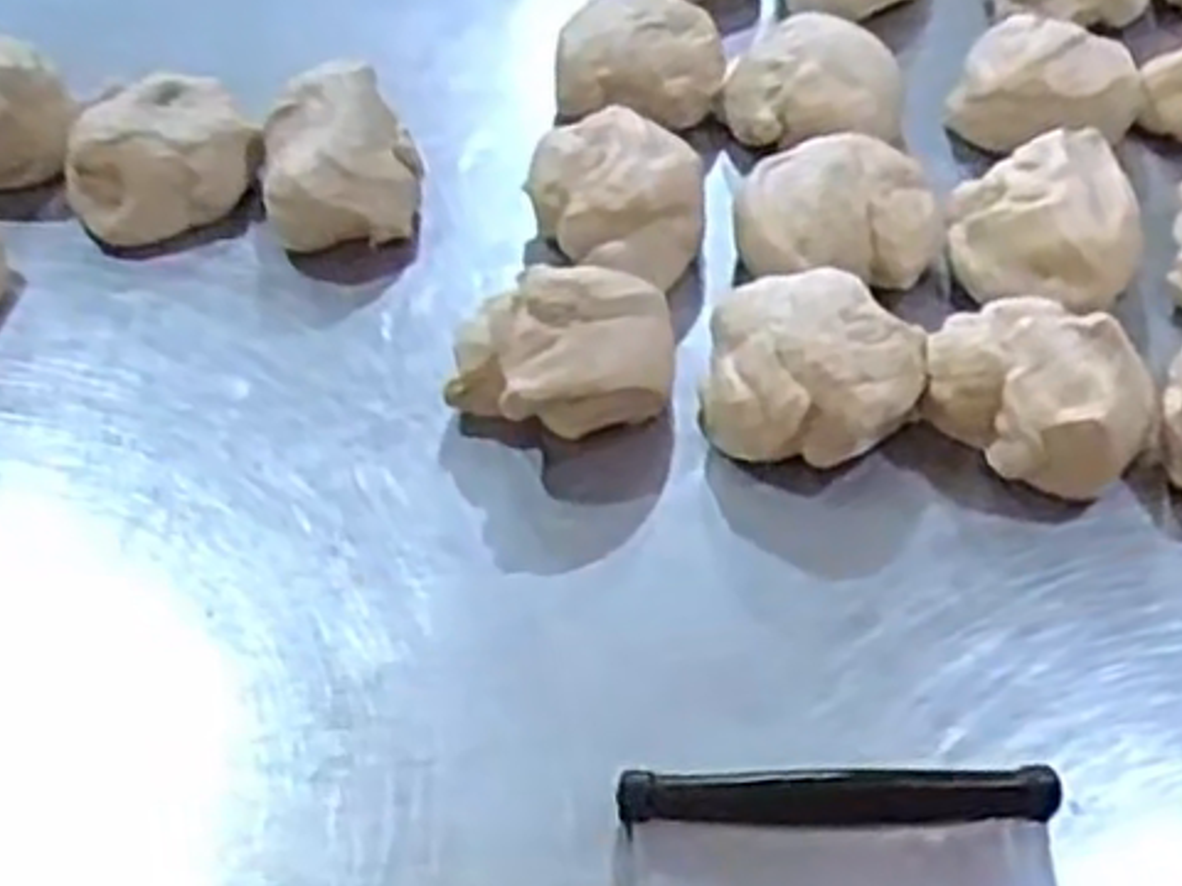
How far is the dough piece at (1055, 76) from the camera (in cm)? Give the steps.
Edge pixels: (946, 98), (1142, 98)
Real size ≈ 11.1 cm
Size in pixels = 1142 - 946 = 196 px
Focal length ≈ 1490 px
Distance from the camera = focal length · real size / size in pixels = 1490 · 11.1 / 196 = 84.4 cm
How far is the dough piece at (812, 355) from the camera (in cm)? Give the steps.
Edge pixels: (701, 385), (925, 385)
Real size ≈ 10.5 cm
Size in pixels = 925 - 701 = 224 px
Distance from the camera = focal length · real size / size in pixels = 1490 · 10.5 / 224 = 69.8 cm
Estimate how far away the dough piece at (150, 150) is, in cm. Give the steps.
Edge pixels: (65, 160), (259, 160)
Real size ≈ 10.6 cm
Size in pixels = 259 - 65 = 194 px
Distance from the camera = focal length · real size / size in pixels = 1490 · 10.6 / 194 = 81.4 cm
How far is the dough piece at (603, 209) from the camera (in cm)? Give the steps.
Edge pixels: (615, 105), (615, 269)
Real size ≈ 8.7 cm
Size in pixels = 269 - 105 = 164 px
Distance from the camera = focal length · real size / size in pixels = 1490 · 8.7 / 164 = 79.0 cm
